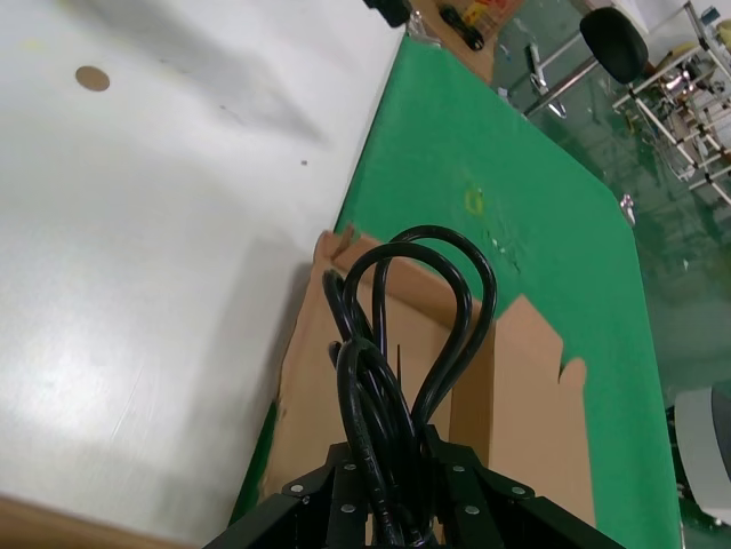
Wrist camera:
- camera range to the spot at pixel [387, 311]: 457 mm.
- Euclidean the spot at pixel [496, 215]–the spot at pixel [387, 311]: 279 mm.
- spatial distance the spot at pixel [255, 348] to the spot at pixel [87, 263]: 140 mm.
